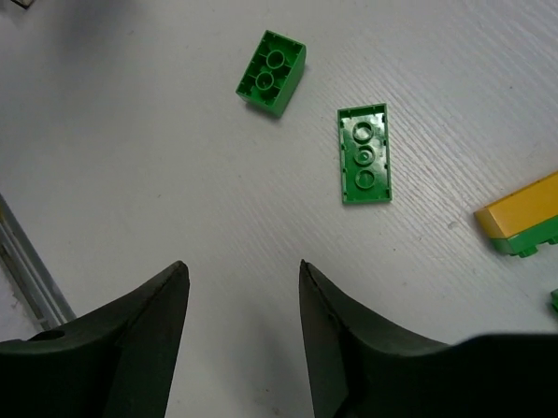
If things can only be pushed leftward in the camera's view, which of the green lego seen at 268,84 or the green brick seen at 522,245 should be pushed to widen the gap between them?
[1] the green lego
[2] the green brick
Answer: 1
After a vertical cut through the gripper's center, which piece, right or left, should I keep to hold on to the green brick seen at 522,245?
[1] right
[2] left
Answer: 1
